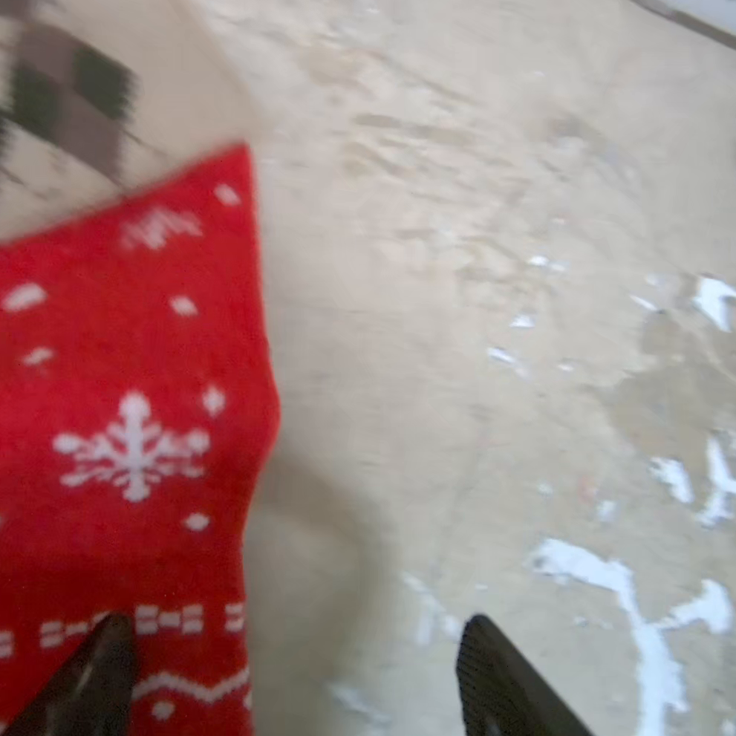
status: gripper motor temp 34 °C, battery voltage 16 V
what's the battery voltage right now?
the battery voltage is 16 V.
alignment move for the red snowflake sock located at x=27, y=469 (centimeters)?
left 4.9; up 3.3
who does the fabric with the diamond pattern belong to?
i can't tell who owns it from the photo.
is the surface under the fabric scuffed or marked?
yes, it is
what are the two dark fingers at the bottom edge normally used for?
gripping and picking things up
